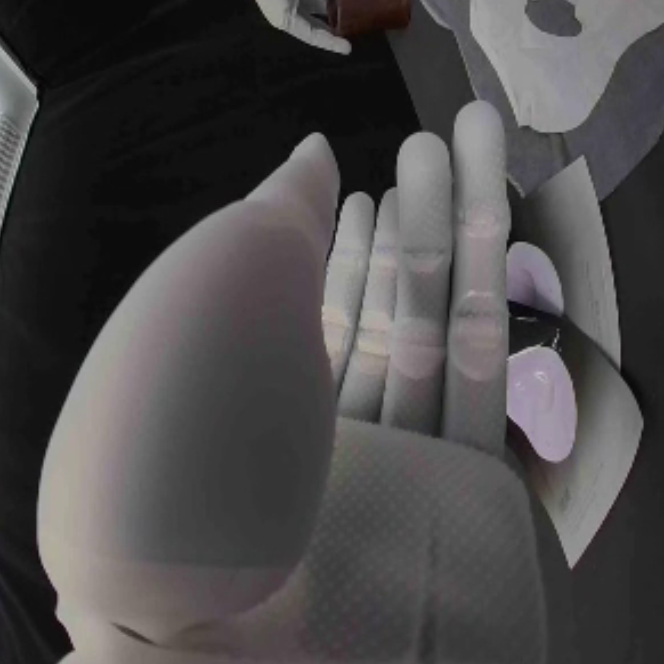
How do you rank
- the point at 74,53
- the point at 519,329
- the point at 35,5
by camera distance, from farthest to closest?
the point at 74,53
the point at 35,5
the point at 519,329

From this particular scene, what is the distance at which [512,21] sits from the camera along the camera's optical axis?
17.3cm

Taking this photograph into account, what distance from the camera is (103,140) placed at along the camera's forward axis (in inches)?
31.86

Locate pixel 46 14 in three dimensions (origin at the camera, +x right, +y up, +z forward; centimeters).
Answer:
(-118.8, 107.6, 62.8)

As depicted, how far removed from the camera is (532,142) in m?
0.207

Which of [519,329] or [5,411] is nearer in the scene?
[519,329]

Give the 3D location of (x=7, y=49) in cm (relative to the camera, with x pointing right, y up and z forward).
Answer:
(-147.5, 102.2, 62.3)

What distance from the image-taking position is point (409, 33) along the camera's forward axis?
0.377 m

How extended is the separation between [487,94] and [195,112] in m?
0.885

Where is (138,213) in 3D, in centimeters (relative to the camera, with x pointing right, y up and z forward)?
(-57.9, 27.7, 77.3)

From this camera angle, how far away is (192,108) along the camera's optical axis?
0.801 meters

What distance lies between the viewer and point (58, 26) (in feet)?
2.276

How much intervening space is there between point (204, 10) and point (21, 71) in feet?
3.394

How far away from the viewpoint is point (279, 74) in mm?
807

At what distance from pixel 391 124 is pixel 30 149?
1543mm

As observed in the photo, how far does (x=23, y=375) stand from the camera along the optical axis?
2.415 ft

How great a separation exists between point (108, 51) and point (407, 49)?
1308mm

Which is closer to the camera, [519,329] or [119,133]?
[519,329]

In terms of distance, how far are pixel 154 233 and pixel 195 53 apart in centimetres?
57.1

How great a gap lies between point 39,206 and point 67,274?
0.356 metres

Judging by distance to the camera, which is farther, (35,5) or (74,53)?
(74,53)

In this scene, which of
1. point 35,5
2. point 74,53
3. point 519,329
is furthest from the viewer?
point 74,53

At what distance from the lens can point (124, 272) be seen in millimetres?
756
